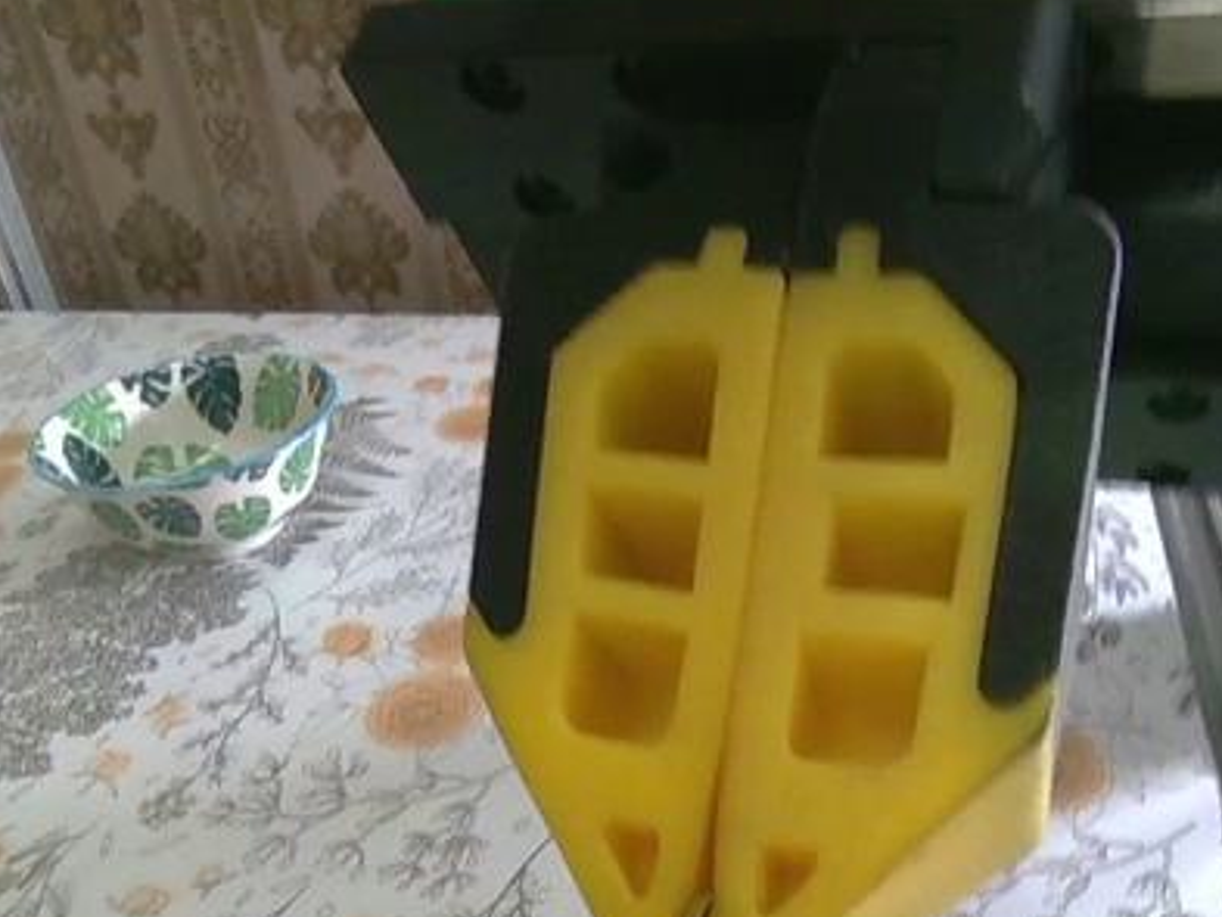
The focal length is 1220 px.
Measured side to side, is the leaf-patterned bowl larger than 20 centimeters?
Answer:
no
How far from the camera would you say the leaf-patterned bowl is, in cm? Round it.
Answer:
45 centimeters
